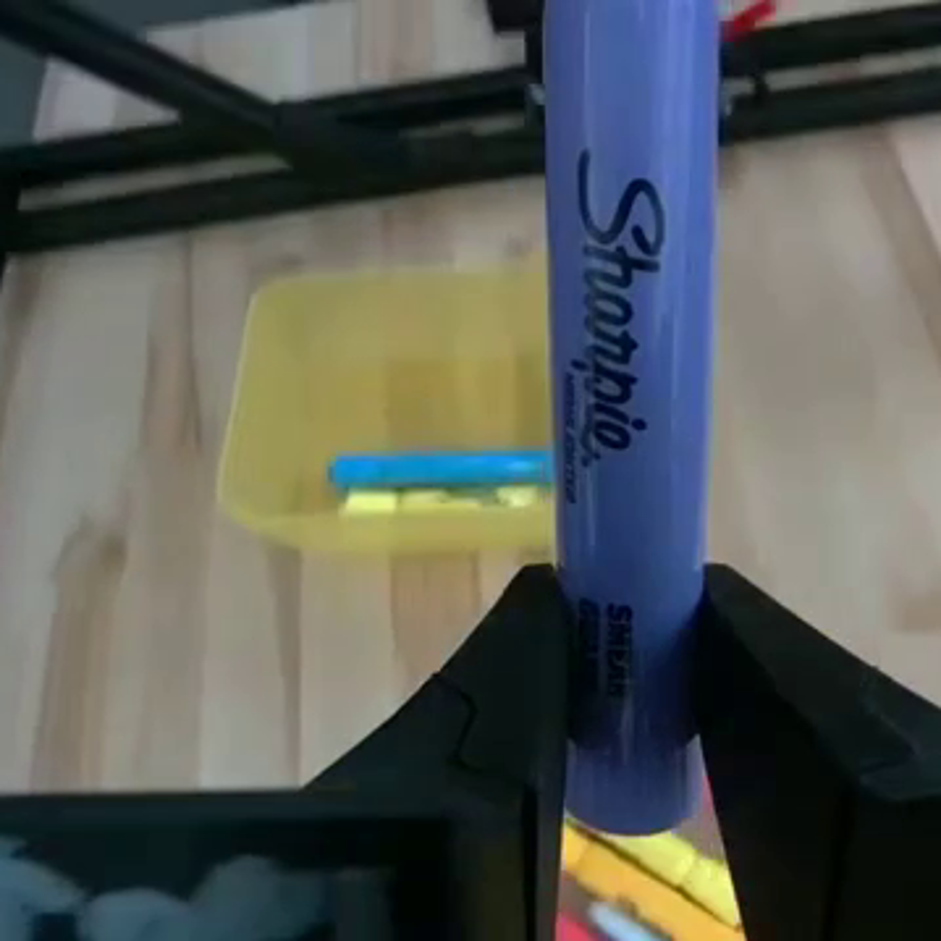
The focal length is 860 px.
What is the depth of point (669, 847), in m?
0.334
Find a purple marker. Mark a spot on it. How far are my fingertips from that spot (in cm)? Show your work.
Where the fingertips would meet: pixel (644, 612), depth ≈ 10.9 cm
Purple marker: pixel (627, 48), depth ≈ 7.7 cm
Forward = object depth - fingertip depth = 7.7 - 10.9 = -3.2 cm
Right of the fingertips ≈ -0.5 cm
Down from the fingertips ≈ -5.6 cm
Total distance = √(forward² + right² + down²) = √((-3.2)² + (-0.5)² + (-5.6)²) = 6.5 cm
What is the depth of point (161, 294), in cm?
49.1
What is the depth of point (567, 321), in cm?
8.6
